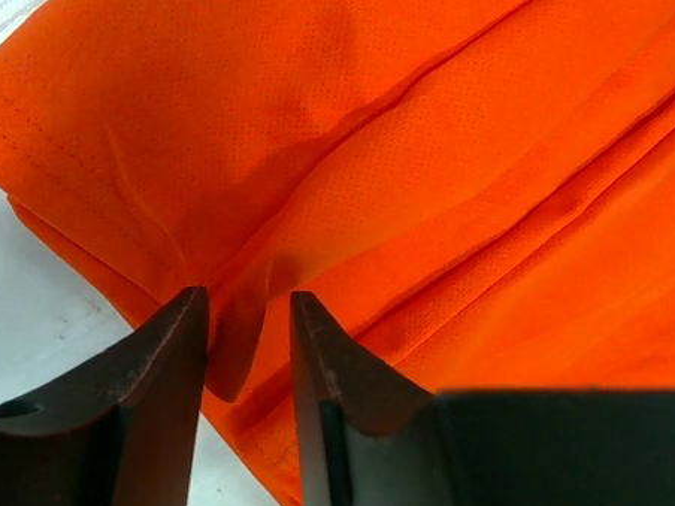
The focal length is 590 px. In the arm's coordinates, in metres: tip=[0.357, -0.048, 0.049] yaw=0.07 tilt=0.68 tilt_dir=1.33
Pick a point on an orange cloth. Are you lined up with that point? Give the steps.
Orange cloth: pixel (444, 100)
Spot straight below the gripper: (245, 295)
Error right in the picture ≈ 0.051 m
Error up in the picture ≈ 0.051 m
Picture right, in the arm's axes = (cos(yaw), sin(yaw)) = (cos(0.07), sin(0.07)) = (0.998, 0.070)
Picture up, in the arm's axes = (-sin(yaw), cos(yaw)) = (-0.070, 0.998)
Move = error right × picture right + error up × picture up = 0.051 × (0.998, 0.070) + 0.051 × (-0.070, 0.998) = (0.047, 0.054) m
New position = tip + move = (0.357, -0.048) + (0.047, 0.054) = (0.404, 0.006) m
Length of the move = √(0.047² + 0.054²) = 0.072 m
Lined up (within 0.02 m)? 0.072 ≥ 0.02, so no
